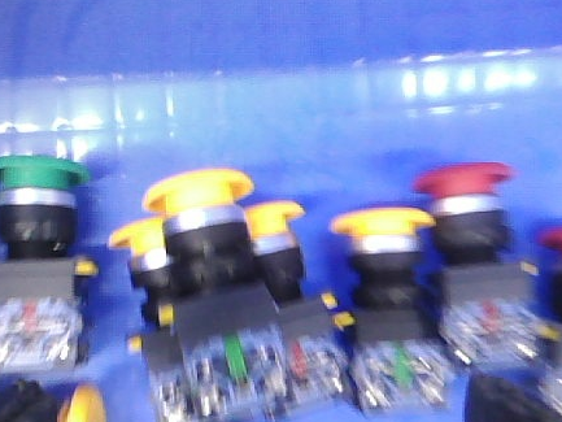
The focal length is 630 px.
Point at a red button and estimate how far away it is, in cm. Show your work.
Position in the image: (466, 178)
Endpoints: (414, 183), (512, 176)
Size in pixels = sqrt((512 - 414)^2 + (183 - 176)^2) = 98 px
Actual size: about 3.6 cm
Depth = focal length * actual size / size in pixels = 630 * 3.6 / 98 = 23.1 cm
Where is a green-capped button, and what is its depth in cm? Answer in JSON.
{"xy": [18, 172], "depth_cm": 23.2}
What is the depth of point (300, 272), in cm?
23.9
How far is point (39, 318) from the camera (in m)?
0.23
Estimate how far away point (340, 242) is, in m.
0.27
